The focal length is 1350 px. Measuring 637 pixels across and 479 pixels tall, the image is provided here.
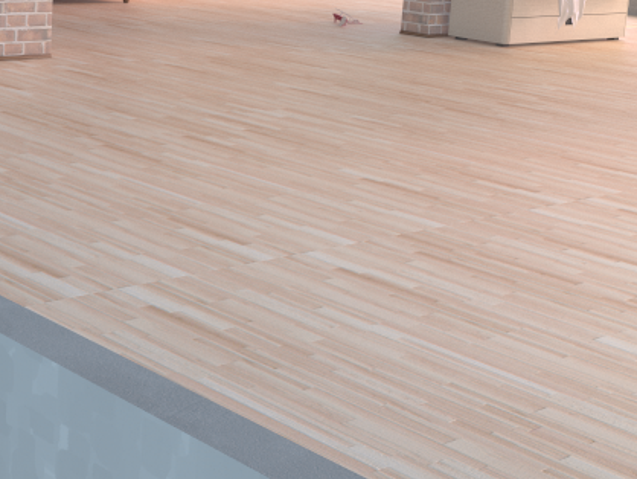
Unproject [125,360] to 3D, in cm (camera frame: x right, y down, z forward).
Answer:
(-28, 18, 197)

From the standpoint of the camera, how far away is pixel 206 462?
5.63 feet

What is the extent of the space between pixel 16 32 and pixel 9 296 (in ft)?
10.8

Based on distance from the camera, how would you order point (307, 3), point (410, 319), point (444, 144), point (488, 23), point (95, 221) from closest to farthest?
point (410, 319)
point (95, 221)
point (444, 144)
point (488, 23)
point (307, 3)

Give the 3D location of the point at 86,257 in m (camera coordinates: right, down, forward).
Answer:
(-0.51, 0.04, 2.94)

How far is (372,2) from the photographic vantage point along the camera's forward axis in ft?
31.8

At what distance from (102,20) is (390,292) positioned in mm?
4924

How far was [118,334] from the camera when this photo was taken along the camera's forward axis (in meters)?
2.48

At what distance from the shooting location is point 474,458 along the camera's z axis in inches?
82.5

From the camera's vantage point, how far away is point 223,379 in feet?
7.59

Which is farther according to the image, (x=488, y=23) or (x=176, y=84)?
(x=488, y=23)

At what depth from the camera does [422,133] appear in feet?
15.5

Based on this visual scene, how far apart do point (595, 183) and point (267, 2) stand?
212 inches

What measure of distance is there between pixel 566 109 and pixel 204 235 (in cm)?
265

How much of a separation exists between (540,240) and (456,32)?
4401mm

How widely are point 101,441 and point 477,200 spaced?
208 centimetres

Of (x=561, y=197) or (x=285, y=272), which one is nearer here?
(x=285, y=272)

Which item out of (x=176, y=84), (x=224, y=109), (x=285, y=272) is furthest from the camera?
(x=176, y=84)

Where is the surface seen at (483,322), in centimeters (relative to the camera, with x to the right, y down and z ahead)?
(32, 16, 274)

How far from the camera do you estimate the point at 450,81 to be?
6010mm

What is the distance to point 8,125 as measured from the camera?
14.1 feet

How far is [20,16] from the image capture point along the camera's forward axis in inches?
224

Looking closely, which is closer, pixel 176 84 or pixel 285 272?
pixel 285 272
